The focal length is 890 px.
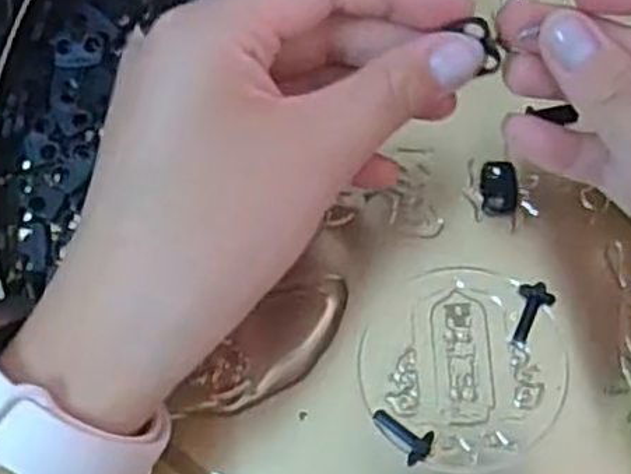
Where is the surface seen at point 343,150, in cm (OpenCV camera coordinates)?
(0.7, -2.2, 22.4)

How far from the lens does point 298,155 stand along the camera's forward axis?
21.9 cm

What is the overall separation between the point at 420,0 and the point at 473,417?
0.126 m

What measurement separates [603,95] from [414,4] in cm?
5.6

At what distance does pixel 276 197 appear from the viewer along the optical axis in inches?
8.56

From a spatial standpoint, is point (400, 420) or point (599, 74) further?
point (400, 420)

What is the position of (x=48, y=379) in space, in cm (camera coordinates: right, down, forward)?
(-6.0, 3.2, 20.5)

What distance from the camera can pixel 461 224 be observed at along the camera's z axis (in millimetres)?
333

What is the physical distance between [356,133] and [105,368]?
0.273 ft

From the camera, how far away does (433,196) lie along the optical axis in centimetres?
29.6

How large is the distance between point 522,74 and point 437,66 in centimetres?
3.0

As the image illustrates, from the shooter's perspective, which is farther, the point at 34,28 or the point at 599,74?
the point at 34,28

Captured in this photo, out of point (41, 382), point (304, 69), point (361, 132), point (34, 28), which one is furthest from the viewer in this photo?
point (34, 28)

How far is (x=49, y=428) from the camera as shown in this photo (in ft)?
0.681

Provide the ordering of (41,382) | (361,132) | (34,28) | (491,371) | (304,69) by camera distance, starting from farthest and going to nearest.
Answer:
1. (34,28)
2. (491,371)
3. (304,69)
4. (361,132)
5. (41,382)

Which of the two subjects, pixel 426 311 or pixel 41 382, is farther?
pixel 426 311

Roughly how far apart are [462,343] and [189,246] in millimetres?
106

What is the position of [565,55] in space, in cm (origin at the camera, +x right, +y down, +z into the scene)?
(6.8, -5.0, 23.8)

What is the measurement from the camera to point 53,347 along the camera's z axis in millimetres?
210

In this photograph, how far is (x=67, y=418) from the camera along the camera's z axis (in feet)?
0.679

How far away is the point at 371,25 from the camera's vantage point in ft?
0.800

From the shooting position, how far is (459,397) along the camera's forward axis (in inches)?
10.78

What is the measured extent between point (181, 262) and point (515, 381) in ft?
0.391
